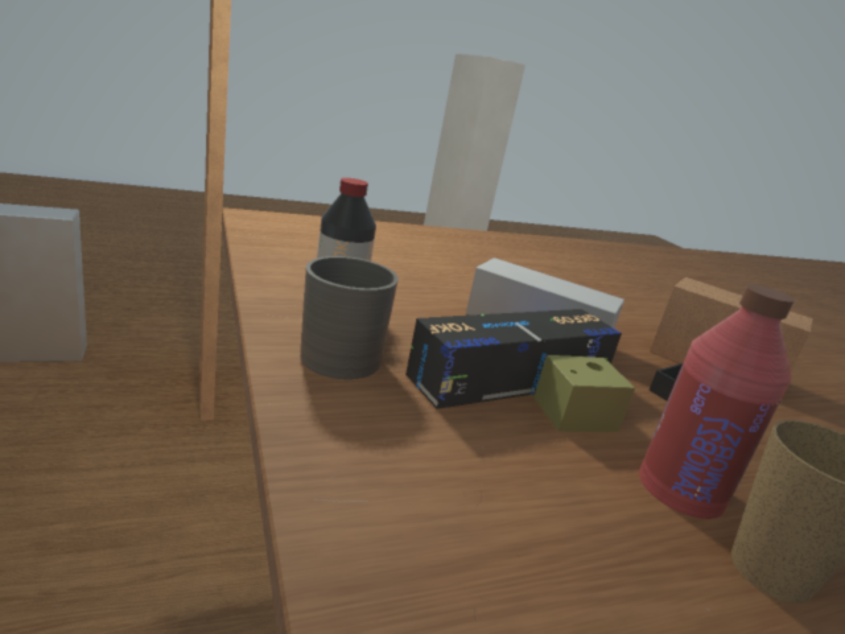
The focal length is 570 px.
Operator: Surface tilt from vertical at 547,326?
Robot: about 90°
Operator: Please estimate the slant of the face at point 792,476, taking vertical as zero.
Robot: about 6°
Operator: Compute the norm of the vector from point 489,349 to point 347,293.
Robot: about 13.1 cm
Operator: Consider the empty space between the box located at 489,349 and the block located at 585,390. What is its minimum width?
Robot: about 0.4 cm
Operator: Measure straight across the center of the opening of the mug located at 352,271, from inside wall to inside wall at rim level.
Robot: about 7.6 cm
